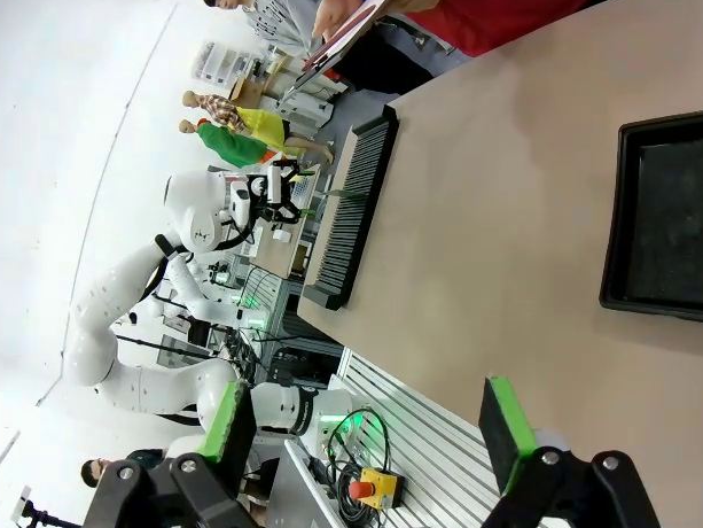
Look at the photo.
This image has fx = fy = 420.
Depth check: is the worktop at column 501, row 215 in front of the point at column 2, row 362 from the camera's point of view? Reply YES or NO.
YES
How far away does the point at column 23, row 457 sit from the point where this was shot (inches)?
It's 103.6 inches away.
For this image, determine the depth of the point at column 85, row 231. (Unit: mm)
4406 millimeters.
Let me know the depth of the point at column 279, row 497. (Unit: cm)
Its depth is about 116.7 centimeters.
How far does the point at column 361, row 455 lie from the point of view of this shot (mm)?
Maybe 936 millimeters.
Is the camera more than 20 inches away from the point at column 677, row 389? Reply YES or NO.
NO
